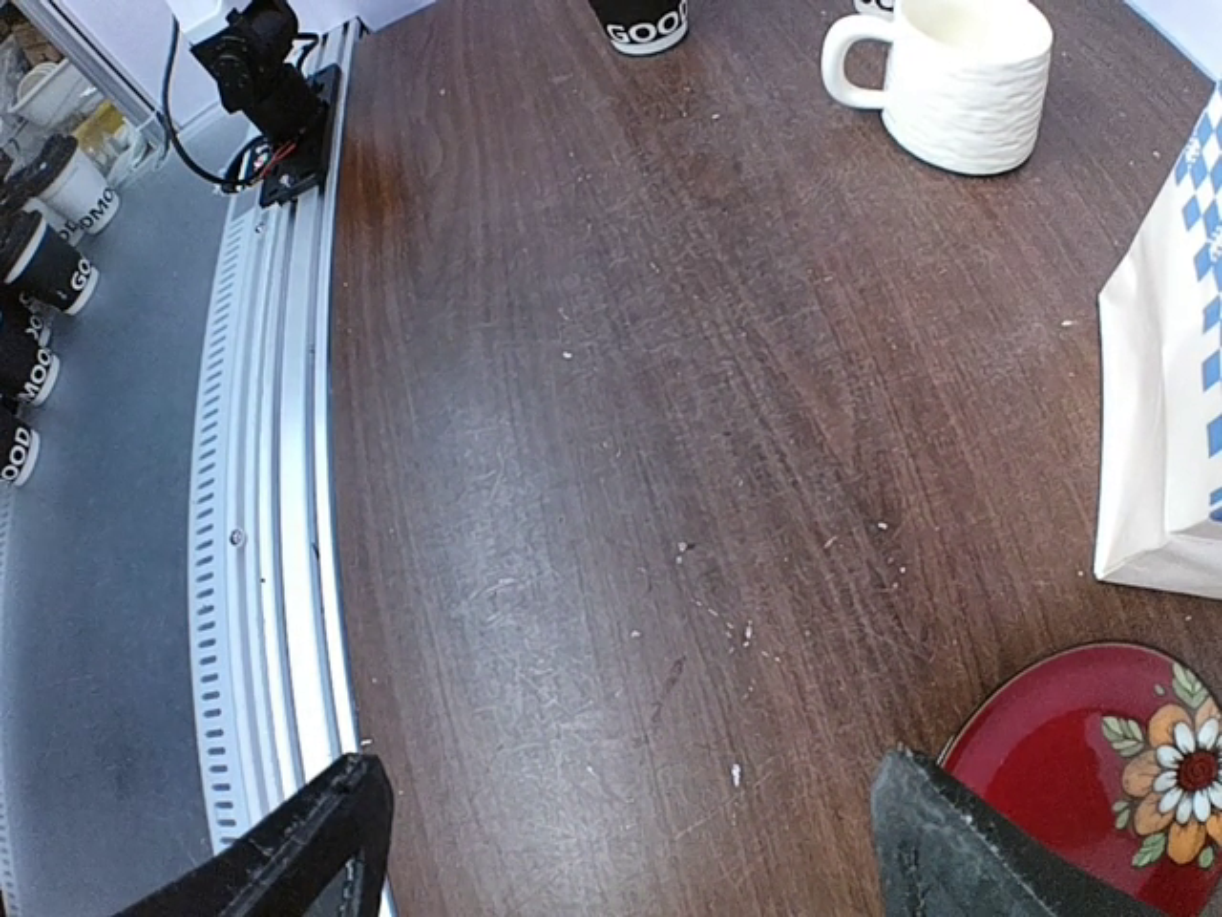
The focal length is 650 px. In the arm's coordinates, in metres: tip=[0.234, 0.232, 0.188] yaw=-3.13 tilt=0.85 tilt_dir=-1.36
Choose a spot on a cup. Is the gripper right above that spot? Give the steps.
Cup: pixel (965, 85)
Where the gripper would land: (725, 748)
Error right in the image ≈ 0.161 m
Error up in the image ≈ 0.292 m
Image right, in the arm's axes = (cos(yaw), sin(yaw)) = (cos(-3.13), sin(-3.13)) = (-1.000, -0.012)
Image up, in the arm's axes = (-sin(yaw), cos(yaw)) = (0.012, -1.000)
Move = error right × image right + error up × image up = 0.161 × (-1.000, -0.012) + 0.292 × (0.012, -1.000) = (-0.157, -0.294) m
Target = tip + move = (0.234, 0.232) + (-0.157, -0.294) = (0.077, -0.062) m
Length of the move = √((-0.157)² + (-0.294)²) = 0.333 m
Lined up (within 0.02 m)? 0.333 ≥ 0.02, so no
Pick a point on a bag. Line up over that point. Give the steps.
Bag: pixel (1159, 304)
Where the gripper would land: (725, 748)
Error right in the image ≈ 0.205 m
Error up in the image ≈ 0.146 m
Image right, in the arm's axes = (cos(yaw), sin(yaw)) = (cos(-3.13), sin(-3.13)) = (-1.000, -0.012)
Image up, in the arm's axes = (-sin(yaw), cos(yaw)) = (0.012, -1.000)
Move = error right × image right + error up × image up = 0.205 × (-1.000, -0.012) + 0.146 × (0.012, -1.000) = (-0.203, -0.148) m
Target = tip + move = (0.234, 0.232) + (-0.203, -0.148) = (0.031, 0.084) m
Length of the move = √((-0.203)² + (-0.148)²) = 0.251 m
Already lined up (within 0.02 m)? 0.251 ≥ 0.02, so no
